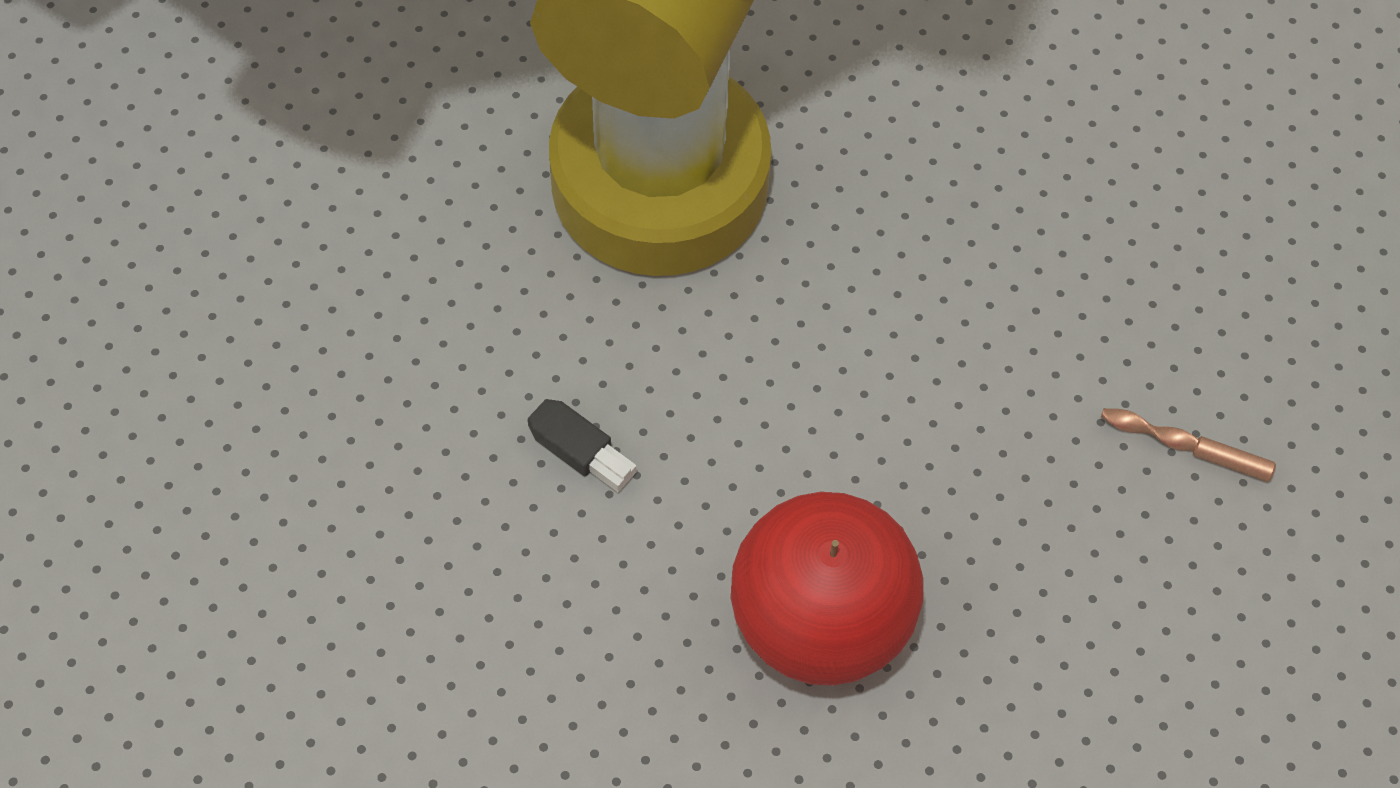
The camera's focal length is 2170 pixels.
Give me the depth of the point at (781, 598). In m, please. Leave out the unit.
0.787
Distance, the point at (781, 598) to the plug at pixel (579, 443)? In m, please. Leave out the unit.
0.124
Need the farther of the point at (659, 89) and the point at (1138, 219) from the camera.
point at (1138, 219)
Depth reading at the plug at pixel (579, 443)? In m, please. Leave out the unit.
0.867
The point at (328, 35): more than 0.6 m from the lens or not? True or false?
true
